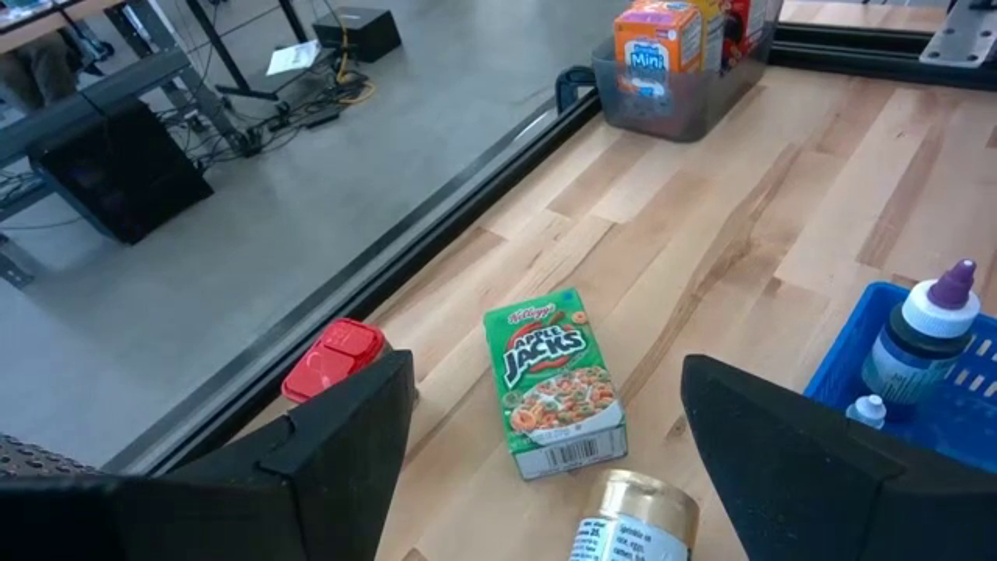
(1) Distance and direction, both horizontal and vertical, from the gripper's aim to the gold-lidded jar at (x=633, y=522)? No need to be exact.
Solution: 55 millimetres right / 144 millimetres down.
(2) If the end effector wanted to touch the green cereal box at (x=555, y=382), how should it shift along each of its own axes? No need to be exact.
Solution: 24 millimetres right / 121 millimetres down / 197 millimetres forward.
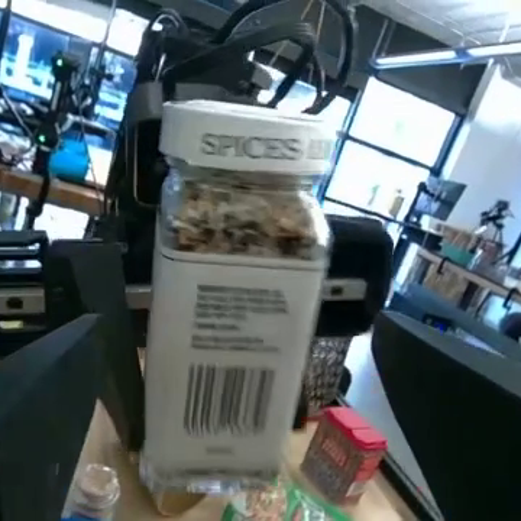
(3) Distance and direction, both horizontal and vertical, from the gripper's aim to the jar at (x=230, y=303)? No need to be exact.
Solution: 4 millimetres left / 1 millimetre up.
